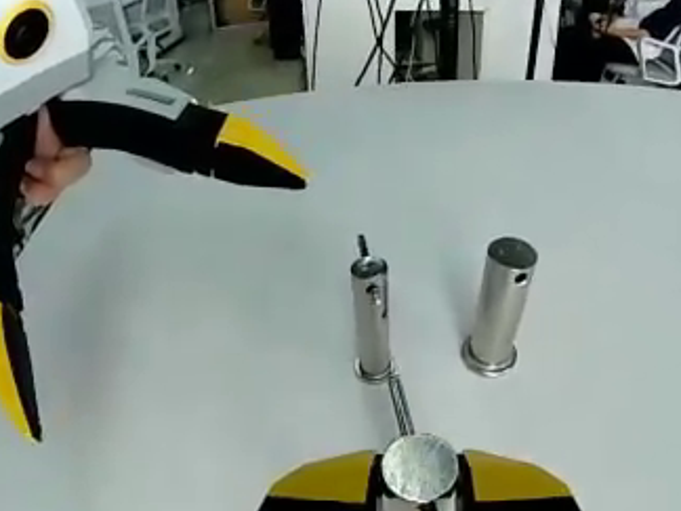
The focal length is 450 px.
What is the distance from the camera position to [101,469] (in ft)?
0.55

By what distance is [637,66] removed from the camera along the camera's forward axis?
5.793ft

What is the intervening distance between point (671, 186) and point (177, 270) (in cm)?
39.7

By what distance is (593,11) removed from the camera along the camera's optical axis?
191.5 centimetres

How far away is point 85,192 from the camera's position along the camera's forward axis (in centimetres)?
36.9

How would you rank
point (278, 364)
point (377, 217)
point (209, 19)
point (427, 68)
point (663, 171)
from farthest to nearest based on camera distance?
point (209, 19), point (427, 68), point (663, 171), point (377, 217), point (278, 364)

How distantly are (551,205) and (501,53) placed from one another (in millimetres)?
1825

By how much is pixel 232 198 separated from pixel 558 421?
0.27m

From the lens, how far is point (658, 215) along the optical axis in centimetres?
27.5

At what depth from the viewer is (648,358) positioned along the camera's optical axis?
18.4cm

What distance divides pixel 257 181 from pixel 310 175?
14.3cm

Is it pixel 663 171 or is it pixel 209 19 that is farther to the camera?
pixel 209 19

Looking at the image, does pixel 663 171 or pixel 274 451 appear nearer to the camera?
pixel 274 451

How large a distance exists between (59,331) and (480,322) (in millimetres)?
243

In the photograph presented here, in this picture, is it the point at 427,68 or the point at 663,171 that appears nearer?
the point at 663,171

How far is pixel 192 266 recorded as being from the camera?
27.2 cm

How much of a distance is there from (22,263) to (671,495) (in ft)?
1.45

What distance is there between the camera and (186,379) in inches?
8.07

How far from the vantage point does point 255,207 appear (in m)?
0.32

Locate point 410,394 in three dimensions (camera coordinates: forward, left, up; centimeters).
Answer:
(19.0, -3.0, -6.2)

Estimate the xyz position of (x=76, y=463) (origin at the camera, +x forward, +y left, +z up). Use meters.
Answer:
(0.168, 0.129, -0.097)

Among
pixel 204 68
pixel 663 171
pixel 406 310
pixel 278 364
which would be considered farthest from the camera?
pixel 204 68

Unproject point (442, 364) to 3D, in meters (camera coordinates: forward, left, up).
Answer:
(0.200, -0.047, -0.051)
